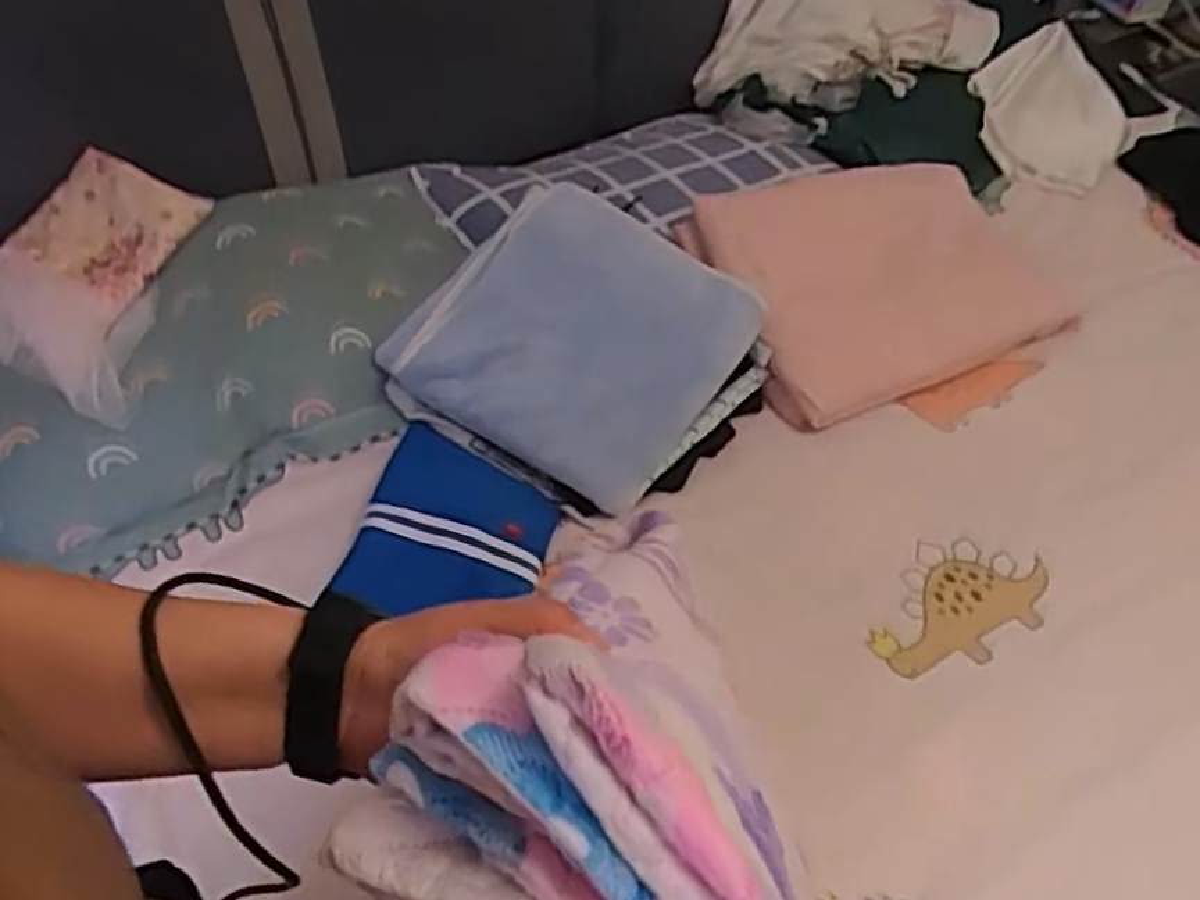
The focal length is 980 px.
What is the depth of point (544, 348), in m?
1.167
